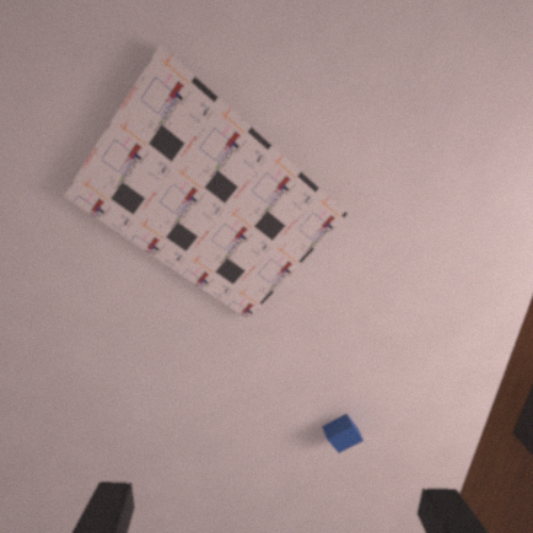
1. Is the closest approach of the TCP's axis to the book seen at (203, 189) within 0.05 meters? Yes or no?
no
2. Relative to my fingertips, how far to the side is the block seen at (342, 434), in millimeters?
123 millimeters right
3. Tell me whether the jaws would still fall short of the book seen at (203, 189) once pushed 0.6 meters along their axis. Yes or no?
no
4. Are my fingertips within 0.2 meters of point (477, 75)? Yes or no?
no
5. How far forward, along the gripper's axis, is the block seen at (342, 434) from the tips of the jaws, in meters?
0.333 meters
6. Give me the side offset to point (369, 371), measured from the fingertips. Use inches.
6.0 inches right
